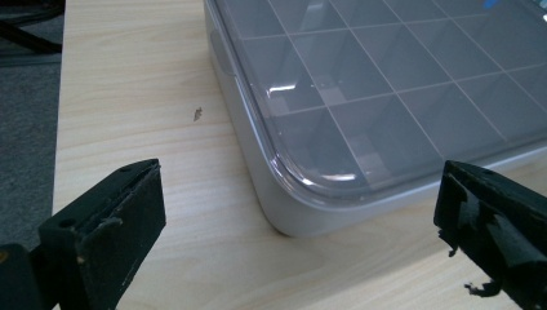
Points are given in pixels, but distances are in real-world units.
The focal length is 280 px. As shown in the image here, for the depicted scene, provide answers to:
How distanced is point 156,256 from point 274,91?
136 millimetres

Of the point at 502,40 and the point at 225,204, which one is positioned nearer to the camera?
the point at 225,204

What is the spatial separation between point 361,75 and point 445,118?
68 mm

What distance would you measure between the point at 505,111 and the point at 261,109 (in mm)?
196

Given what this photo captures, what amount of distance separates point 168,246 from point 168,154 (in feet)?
0.240

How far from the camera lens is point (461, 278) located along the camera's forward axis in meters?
0.209

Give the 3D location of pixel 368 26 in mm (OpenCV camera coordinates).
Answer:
(85, -115, 249)

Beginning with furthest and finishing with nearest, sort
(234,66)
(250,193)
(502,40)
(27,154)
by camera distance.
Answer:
(27,154) → (502,40) → (250,193) → (234,66)

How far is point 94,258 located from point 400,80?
0.742ft

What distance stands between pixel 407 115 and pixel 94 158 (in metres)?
0.236

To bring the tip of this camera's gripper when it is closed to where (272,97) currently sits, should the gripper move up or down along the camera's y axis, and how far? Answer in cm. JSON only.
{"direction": "up", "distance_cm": 4.5}

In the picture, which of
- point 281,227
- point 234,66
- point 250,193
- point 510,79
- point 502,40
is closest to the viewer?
point 234,66

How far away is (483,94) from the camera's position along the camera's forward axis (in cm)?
22.4

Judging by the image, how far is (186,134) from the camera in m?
0.238

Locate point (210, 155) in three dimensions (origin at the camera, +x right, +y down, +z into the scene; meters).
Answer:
(-0.052, 0.000, 0.232)

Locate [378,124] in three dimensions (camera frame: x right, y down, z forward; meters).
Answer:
(0.071, -0.021, 0.189)

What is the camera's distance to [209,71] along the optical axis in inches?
11.00

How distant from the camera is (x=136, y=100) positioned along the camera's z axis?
0.249 metres

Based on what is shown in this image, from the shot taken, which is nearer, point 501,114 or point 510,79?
point 501,114

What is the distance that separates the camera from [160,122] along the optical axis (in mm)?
241

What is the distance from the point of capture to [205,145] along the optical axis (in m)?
0.236

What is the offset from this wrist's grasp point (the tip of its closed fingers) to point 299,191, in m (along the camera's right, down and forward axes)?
(0.004, 0.011, 0.030)

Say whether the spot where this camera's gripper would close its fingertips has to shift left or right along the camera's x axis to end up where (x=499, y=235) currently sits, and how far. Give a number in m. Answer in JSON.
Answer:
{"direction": "right", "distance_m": 0.044}

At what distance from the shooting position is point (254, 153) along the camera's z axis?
0.556 ft

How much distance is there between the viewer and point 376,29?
0.250 metres

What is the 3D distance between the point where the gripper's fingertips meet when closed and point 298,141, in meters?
0.056

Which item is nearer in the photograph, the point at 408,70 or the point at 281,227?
the point at 281,227
